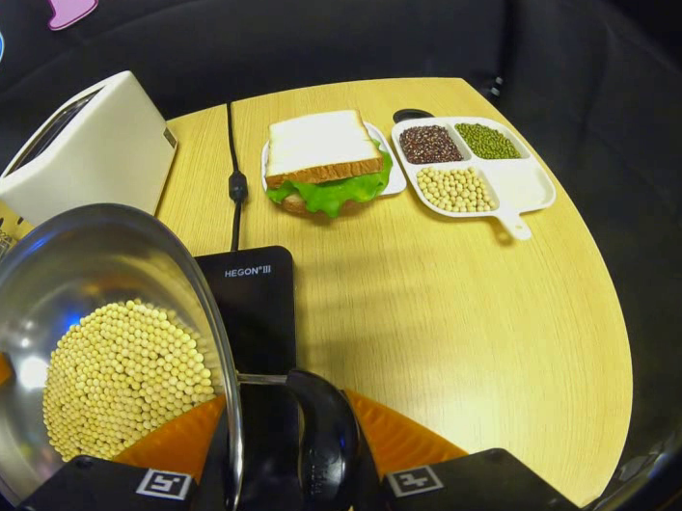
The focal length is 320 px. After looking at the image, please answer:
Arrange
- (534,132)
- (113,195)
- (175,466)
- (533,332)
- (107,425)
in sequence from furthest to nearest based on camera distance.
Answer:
(534,132) → (113,195) → (533,332) → (107,425) → (175,466)

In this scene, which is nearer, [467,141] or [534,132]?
[467,141]

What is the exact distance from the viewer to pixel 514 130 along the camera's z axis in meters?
0.327

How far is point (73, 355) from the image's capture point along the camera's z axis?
0.160 m

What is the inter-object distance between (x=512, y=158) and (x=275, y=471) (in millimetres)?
362

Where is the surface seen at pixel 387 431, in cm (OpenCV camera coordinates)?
(2.0, 7.3, 9.8)

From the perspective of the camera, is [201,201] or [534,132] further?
[534,132]

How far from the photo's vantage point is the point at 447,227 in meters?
0.261

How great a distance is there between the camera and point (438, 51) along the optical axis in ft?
1.710

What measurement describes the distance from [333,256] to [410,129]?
0.637 feet

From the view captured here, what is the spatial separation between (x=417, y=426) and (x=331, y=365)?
112 mm

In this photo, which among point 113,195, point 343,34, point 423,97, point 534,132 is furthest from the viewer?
point 534,132

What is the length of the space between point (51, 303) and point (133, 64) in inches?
21.94

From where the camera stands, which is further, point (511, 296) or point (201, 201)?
point (201, 201)

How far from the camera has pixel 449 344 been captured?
0.675 ft

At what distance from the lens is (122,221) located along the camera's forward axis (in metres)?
0.147

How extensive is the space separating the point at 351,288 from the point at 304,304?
39 millimetres

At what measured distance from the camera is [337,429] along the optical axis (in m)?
0.093

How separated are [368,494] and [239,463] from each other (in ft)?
0.146

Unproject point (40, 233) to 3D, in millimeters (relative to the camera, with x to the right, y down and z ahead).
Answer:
(-208, -20, 143)

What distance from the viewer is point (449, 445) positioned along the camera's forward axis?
8.4 centimetres

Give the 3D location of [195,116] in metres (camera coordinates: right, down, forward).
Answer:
(-0.233, -0.272, 0.436)

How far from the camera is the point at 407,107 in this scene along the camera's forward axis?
0.376 m
